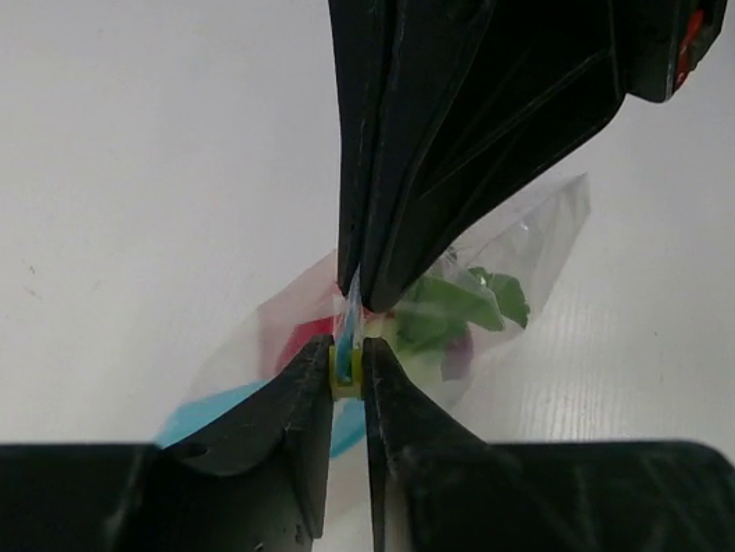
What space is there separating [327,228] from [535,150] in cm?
26.6

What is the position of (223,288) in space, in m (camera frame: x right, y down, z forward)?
(-0.098, 0.009, 0.369)

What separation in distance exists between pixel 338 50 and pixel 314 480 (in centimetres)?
8.7

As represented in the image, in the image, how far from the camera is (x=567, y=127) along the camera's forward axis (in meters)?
0.131

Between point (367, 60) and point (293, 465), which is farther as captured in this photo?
point (367, 60)

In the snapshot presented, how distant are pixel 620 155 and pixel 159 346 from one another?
0.364 m

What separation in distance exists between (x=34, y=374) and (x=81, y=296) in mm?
58

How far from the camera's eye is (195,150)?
16.74 inches

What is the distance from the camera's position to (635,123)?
1.420 ft

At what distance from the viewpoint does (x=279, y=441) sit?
3.06 inches

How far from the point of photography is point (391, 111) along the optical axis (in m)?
0.108

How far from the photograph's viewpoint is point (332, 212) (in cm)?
39.7

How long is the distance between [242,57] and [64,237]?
0.211 metres

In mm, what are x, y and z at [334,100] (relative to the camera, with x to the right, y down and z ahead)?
(-27, -143, 447)

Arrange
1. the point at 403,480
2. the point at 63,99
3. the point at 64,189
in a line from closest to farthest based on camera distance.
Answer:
the point at 403,480
the point at 64,189
the point at 63,99

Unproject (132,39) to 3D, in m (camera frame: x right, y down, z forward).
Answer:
(-0.209, -0.211, 0.486)

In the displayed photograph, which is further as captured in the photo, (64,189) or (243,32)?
(243,32)

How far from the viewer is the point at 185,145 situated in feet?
1.405

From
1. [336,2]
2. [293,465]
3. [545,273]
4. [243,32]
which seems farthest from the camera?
[243,32]

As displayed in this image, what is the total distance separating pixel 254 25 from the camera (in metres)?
0.491

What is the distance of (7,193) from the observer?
409mm

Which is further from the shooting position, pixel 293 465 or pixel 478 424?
pixel 478 424

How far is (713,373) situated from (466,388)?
15.7cm
